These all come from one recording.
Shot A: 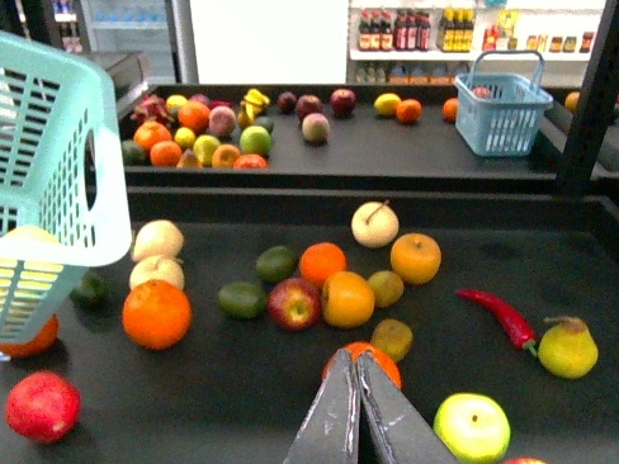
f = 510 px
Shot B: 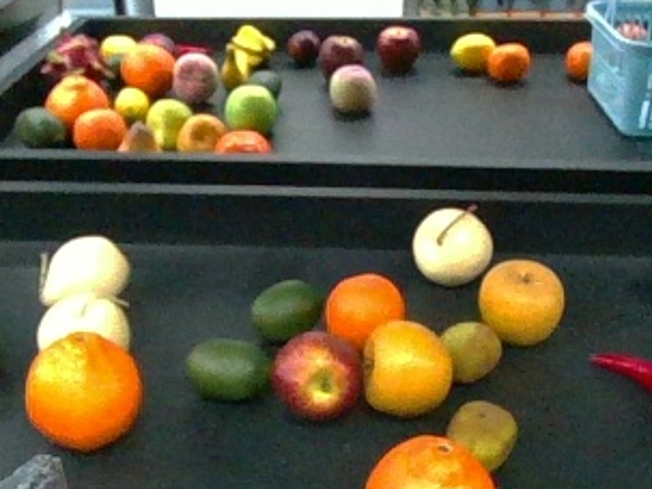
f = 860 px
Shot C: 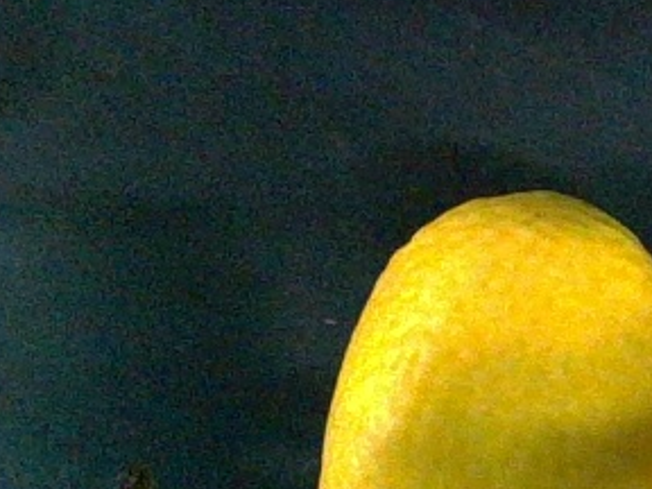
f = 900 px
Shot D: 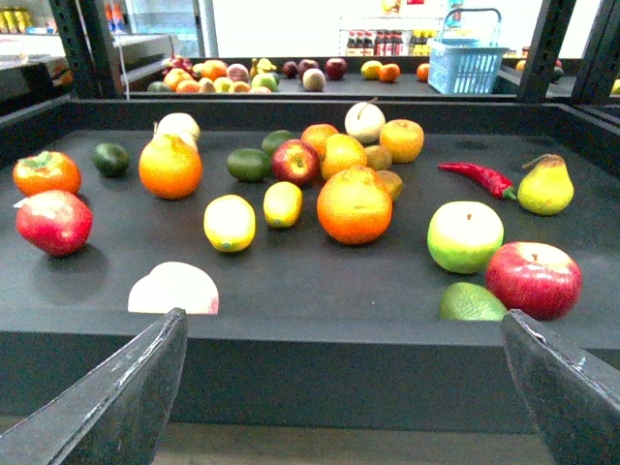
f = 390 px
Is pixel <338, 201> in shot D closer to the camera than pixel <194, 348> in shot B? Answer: Yes.
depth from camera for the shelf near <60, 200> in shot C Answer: Roughly 17.7 cm.
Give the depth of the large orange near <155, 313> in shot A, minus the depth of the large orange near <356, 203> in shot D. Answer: 21.4 cm.
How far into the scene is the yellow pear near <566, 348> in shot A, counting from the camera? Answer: Roughly 65.8 cm.
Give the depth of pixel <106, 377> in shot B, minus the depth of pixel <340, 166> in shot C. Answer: 53.6 cm.
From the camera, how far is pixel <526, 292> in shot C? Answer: Roughly 11.1 cm.
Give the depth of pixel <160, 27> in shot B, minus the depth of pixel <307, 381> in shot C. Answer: 173.3 cm.
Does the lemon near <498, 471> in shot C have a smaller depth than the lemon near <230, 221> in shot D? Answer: Yes.
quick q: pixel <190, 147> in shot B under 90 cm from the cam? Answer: No.
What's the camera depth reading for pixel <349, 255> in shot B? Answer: Roughly 103.9 cm.
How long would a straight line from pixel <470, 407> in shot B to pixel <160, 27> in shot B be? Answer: Roughly 141.6 cm.
